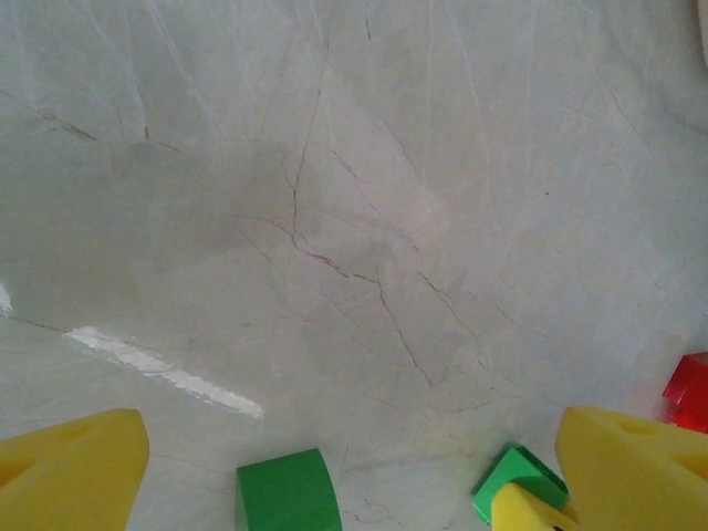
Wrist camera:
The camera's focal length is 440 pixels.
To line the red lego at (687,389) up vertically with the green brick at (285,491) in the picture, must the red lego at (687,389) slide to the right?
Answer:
No.
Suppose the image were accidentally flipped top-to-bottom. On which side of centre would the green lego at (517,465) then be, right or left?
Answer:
Right.
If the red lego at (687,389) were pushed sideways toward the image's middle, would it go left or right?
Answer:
Left.
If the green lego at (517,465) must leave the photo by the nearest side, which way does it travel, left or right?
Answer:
Right.
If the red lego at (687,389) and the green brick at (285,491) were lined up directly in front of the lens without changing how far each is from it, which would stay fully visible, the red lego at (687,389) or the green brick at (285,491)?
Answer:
The green brick.
